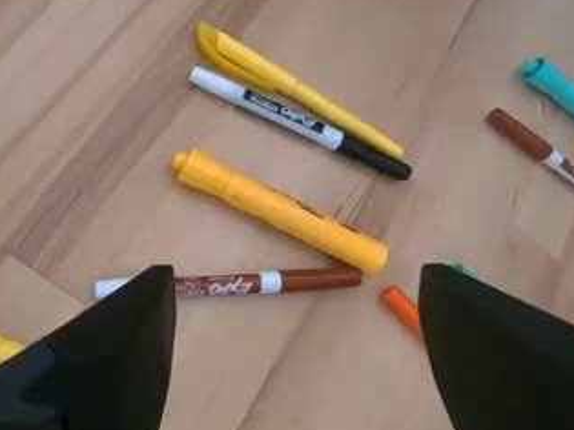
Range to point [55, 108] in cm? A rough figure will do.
28 cm
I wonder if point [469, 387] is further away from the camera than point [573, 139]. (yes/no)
No
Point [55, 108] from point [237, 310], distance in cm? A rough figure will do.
13 cm
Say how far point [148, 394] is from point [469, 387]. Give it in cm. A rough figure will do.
5 cm
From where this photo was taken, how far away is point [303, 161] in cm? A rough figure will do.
33 cm
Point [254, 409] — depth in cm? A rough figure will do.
29 cm
